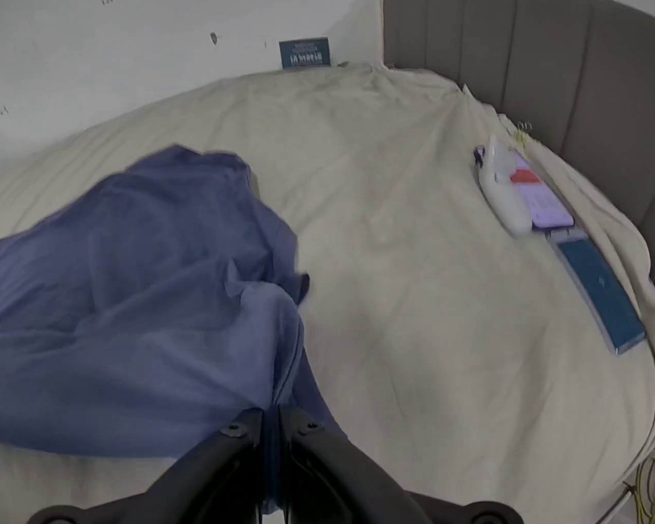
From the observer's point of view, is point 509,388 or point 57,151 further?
point 57,151

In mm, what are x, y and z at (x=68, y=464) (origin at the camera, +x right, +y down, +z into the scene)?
(-192, 156, 122)

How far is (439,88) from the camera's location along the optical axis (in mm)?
544

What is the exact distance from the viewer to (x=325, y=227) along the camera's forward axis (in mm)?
275

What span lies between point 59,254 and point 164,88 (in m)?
0.924

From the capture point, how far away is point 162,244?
24.8 cm

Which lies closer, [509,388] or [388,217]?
[509,388]

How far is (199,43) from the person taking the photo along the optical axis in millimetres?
779

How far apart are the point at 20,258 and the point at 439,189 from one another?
1.788 feet

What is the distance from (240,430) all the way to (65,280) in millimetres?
288

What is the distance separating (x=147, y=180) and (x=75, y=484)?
331 millimetres

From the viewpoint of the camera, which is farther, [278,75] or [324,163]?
[278,75]

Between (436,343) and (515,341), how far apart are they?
6.8 centimetres

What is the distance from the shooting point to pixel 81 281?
22.1cm

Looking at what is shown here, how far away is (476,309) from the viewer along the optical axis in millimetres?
213

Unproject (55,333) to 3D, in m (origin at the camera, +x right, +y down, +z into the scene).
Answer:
(-0.239, 0.061, 0.174)

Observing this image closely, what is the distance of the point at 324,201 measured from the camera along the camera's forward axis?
0.986 ft

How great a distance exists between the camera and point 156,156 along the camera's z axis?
0.327 m

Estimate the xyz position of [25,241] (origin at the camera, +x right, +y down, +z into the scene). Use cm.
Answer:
(-42.3, -4.1, 25.9)

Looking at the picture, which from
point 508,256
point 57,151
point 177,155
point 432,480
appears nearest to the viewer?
point 432,480

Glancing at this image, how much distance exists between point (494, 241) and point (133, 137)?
0.700m

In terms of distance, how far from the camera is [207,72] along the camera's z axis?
2.825ft

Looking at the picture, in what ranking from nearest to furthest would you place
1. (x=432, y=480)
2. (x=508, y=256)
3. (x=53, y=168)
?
(x=432, y=480) < (x=508, y=256) < (x=53, y=168)
